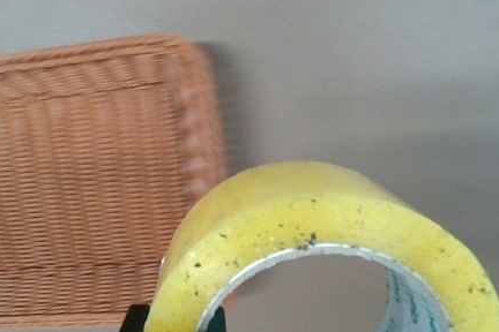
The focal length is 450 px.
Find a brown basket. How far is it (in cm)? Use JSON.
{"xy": [23, 185], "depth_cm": 44.3}
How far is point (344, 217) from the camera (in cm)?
12.6
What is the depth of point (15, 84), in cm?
39.0
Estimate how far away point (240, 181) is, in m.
0.16
